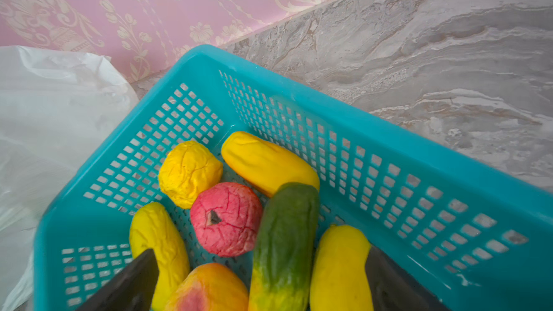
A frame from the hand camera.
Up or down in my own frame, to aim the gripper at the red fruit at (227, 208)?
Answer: down
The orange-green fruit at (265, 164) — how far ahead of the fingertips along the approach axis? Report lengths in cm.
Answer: 12.5
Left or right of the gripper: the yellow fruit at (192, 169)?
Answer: left
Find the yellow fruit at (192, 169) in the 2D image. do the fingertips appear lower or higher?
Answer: lower
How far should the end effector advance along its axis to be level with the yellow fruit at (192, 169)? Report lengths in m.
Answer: 0.141
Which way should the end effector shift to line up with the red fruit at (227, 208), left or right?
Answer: left
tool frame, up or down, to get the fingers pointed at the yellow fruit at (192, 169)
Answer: down
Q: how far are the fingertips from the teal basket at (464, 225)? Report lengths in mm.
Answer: 119
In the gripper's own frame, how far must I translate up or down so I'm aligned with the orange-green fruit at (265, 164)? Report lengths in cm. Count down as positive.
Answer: 3.1
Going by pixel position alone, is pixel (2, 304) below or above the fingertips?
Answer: below
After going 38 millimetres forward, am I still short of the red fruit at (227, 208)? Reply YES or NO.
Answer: YES
